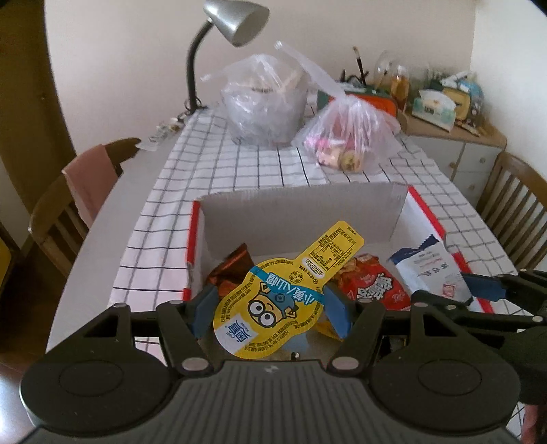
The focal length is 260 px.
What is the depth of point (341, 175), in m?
0.505
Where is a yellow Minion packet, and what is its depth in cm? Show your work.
Position in the image: (278, 301)
Opposite edges: (270, 259), (313, 324)
Size in pixels = sqrt((313 - 270)^2 + (324 - 259)^2) = 78 px
Physical size ≈ 4.8 cm
Depth = focal length * physical size / size in pixels = 260 * 4.8 / 78 = 16.0 cm
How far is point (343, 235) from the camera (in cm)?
17.1
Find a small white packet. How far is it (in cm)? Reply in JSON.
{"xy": [428, 267], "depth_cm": 17.4}
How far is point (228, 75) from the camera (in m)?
0.536
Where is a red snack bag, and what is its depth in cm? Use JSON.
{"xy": [363, 279], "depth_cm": 27.6}
